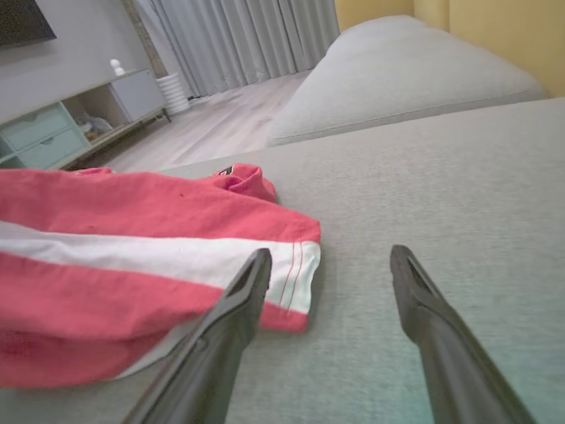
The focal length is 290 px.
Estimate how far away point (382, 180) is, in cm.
25.4
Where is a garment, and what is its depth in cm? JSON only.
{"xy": [94, 257], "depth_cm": 17.6}
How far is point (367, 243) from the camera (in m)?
0.199
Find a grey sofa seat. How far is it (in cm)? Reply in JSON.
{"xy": [399, 73], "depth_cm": 64.6}
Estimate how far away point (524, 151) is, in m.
0.243
